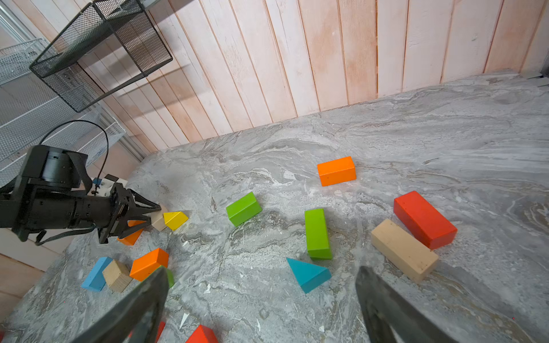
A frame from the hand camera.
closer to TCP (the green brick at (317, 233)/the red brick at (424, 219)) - The green brick
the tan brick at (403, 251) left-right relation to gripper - Right
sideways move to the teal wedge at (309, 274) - Right 56 mm
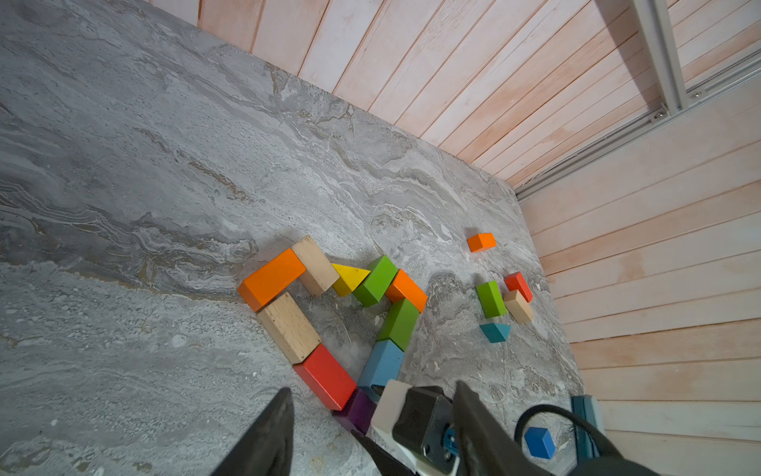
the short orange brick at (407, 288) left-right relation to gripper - Right
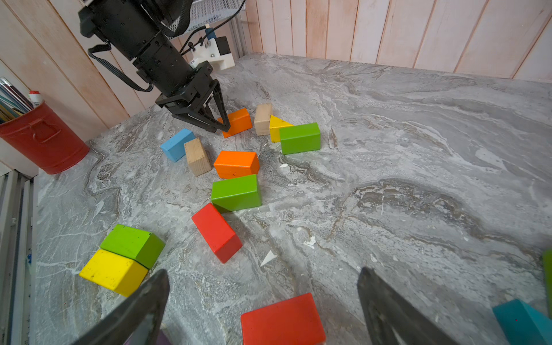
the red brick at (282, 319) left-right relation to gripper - Right
